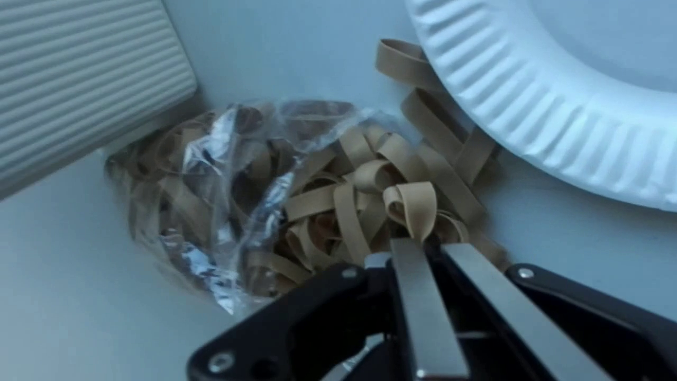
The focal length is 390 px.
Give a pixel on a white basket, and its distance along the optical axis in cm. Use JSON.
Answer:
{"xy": [90, 79], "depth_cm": 24.6}

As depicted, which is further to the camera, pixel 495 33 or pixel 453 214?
pixel 453 214

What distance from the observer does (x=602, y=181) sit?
16.0 centimetres

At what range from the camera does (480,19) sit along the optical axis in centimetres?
16.9

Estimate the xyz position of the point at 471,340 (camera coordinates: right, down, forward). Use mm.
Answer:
(32, 36, 94)

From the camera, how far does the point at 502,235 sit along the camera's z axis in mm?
229

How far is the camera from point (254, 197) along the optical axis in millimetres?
257

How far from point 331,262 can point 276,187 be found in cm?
6.8

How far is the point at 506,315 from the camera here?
0.308 feet

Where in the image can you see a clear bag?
(219, 207)

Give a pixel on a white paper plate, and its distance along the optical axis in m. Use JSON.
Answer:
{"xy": [507, 84], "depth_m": 0.172}

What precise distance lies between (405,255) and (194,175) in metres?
0.173

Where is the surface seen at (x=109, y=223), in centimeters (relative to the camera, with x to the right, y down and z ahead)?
(-32.7, 4.3, 54.8)

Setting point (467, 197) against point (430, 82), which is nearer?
point (430, 82)

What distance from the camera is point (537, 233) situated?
8.50 inches

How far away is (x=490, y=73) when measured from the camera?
0.174 m

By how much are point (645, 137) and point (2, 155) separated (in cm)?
30.9

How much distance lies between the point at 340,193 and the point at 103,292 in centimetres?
51.3

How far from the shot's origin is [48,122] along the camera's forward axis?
0.228 m

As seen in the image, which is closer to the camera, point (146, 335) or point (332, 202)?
point (332, 202)
